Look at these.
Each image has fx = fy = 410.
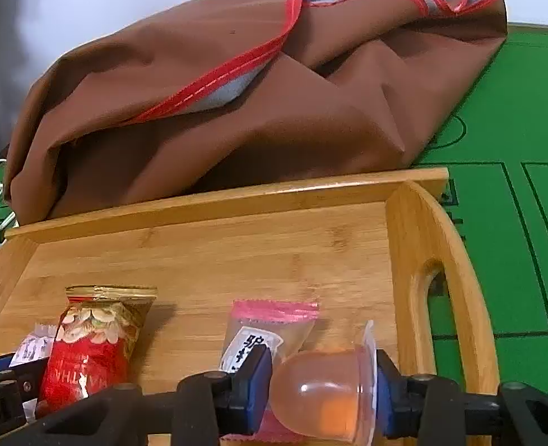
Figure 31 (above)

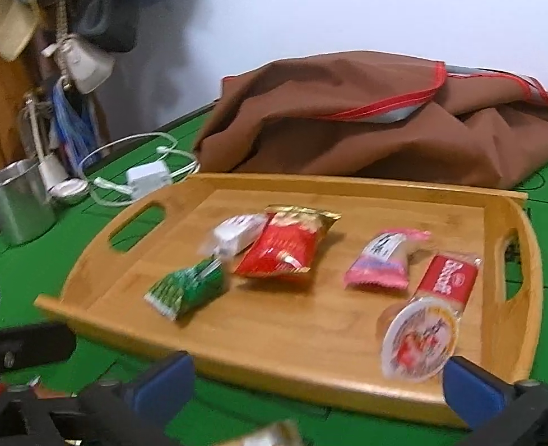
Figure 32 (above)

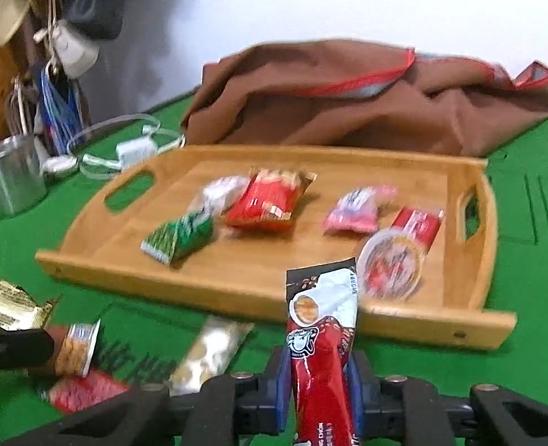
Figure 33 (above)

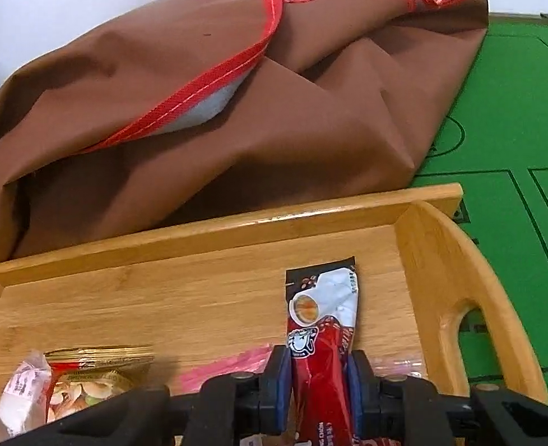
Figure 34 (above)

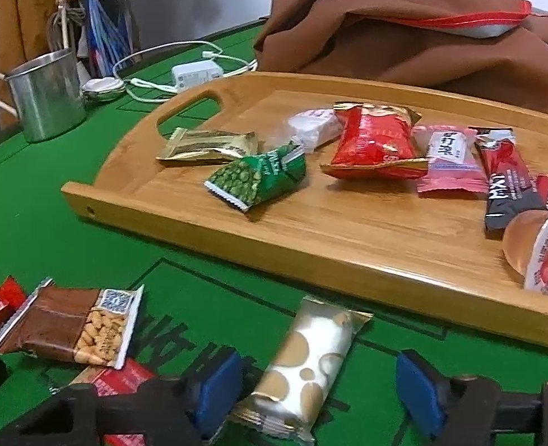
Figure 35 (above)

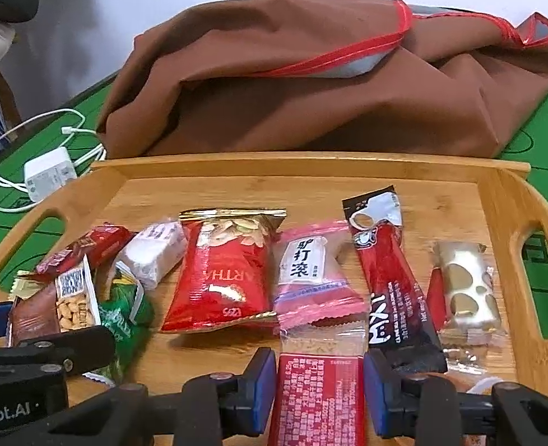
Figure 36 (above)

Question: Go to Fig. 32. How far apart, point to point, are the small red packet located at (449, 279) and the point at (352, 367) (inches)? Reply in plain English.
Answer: A string stretched from the small red packet located at (449, 279) to the point at (352, 367) would measure 3.9 inches.

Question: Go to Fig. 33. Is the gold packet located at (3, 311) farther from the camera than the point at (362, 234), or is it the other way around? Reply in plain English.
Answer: Of the gold packet located at (3, 311) and the point at (362, 234), the one sitting further away is the point at (362, 234).

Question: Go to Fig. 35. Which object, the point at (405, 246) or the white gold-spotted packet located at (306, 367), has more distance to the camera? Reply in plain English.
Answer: Between the white gold-spotted packet located at (306, 367) and the point at (405, 246), the one that lies farther from the camera is the point at (405, 246).

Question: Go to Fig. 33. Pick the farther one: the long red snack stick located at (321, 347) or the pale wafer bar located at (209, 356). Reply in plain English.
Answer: Of the pair the long red snack stick located at (321, 347) and the pale wafer bar located at (209, 356), the one farther out is the pale wafer bar.

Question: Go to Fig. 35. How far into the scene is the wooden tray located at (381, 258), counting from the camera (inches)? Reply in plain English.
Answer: Looking through the camera, the wooden tray located at (381, 258) is about 7.0 inches away.

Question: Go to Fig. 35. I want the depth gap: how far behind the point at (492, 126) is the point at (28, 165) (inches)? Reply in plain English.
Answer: The point at (28, 165) sits deeper in the scene than the point at (492, 126), by 2.4 inches.

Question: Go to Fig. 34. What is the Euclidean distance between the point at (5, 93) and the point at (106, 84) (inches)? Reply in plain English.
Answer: Taking depth into account, the point at (5, 93) and the point at (106, 84) are 3.4 inches apart.

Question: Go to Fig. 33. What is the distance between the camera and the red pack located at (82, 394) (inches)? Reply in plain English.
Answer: Along the camera's viewing axis, the red pack located at (82, 394) is 8.8 inches out.

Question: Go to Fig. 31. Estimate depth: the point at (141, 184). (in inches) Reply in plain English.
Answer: The depth at the point at (141, 184) is 12.0 inches.

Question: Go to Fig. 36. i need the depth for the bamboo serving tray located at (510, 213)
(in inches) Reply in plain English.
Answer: The bamboo serving tray located at (510, 213) is at a depth of 9.3 inches.

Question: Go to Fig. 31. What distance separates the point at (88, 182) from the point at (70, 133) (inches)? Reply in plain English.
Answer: From the point at (88, 182) to the point at (70, 133) it is 2.2 inches.

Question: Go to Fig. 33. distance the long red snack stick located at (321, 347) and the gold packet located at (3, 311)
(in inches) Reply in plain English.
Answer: Measured in 3D, the distance from the long red snack stick located at (321, 347) to the gold packet located at (3, 311) is 7.1 inches.

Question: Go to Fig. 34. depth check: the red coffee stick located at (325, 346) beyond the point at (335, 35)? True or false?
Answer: false

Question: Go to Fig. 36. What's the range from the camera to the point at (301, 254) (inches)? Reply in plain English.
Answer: The distance from the camera to the point at (301, 254) is 8.5 inches.

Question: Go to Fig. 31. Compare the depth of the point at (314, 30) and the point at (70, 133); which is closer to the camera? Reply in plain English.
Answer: Comparing the point at (314, 30) with the point at (70, 133), the nearer to the camera is the point at (70, 133).

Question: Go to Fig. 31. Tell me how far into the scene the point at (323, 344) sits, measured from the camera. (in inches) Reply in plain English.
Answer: The depth of the point at (323, 344) is 7.8 inches.

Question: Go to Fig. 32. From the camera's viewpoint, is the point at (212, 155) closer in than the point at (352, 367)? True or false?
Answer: false

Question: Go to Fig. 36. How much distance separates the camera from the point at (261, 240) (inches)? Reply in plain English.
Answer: The distance between the lens and the point at (261, 240) is 8.8 inches.

